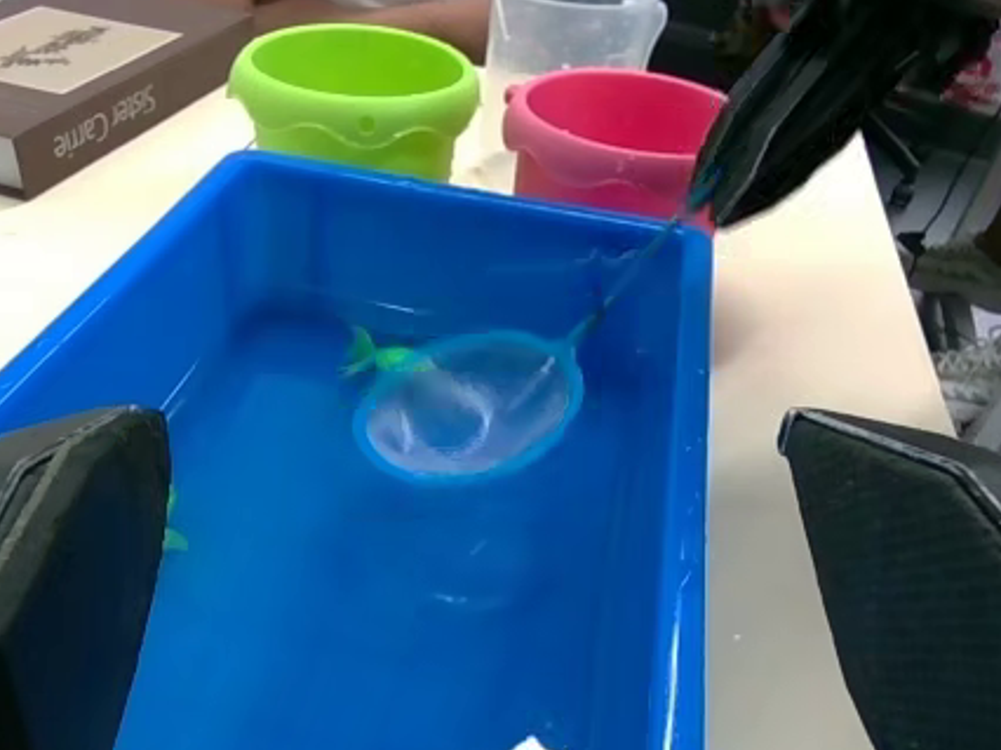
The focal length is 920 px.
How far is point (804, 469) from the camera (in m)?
0.096
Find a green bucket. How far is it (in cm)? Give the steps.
Position in the image: (405, 114)
Endpoints: (234, 71), (474, 116)
Size in pixels = √((474 − 234)² + (116 − 71)²) = 244 px
Real size ≈ 10.6 cm
Depth = focal length × real size ÷ size in pixels = 920 × 10.6 ÷ 244 = 40.0 cm
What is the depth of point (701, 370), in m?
0.262
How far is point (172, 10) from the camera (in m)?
0.671
